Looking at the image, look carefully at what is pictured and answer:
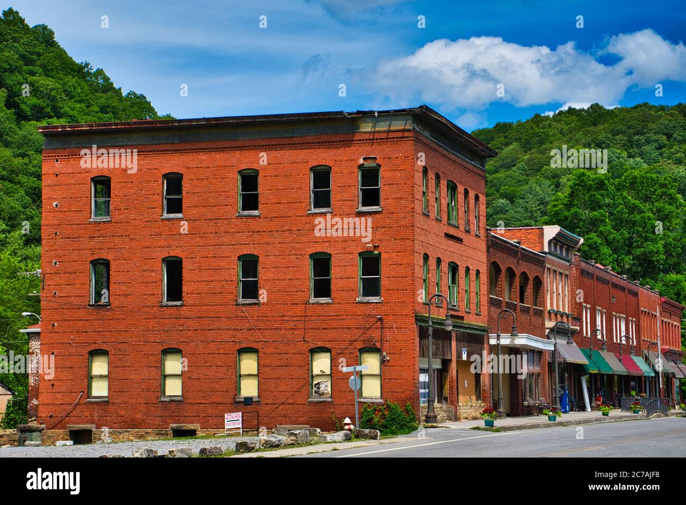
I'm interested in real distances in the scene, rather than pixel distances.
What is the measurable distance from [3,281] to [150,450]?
5661 cm

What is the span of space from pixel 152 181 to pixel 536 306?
24.5m

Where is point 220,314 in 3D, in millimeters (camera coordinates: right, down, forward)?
(-4915, 2495, 41281)

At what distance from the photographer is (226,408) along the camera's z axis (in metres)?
40.8

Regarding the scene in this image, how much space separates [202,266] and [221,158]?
446 centimetres

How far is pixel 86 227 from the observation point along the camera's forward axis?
141ft

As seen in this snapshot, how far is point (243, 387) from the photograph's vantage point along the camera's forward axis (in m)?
40.9

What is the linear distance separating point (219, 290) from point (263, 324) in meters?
2.32

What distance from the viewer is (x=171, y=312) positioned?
4178 cm

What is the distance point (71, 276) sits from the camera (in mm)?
42938

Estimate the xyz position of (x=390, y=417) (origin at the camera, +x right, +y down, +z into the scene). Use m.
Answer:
(1.73, 6.05, 37.62)

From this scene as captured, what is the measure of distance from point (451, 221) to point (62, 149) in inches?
670

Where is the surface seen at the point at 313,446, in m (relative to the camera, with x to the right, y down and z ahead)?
(-0.81, 5.36, 28.28)

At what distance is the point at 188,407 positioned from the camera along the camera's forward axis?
41.3 metres

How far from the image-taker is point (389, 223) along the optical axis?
40.0m

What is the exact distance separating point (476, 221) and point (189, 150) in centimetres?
1428

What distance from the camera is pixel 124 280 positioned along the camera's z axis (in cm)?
4238

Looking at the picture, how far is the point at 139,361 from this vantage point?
41.9m
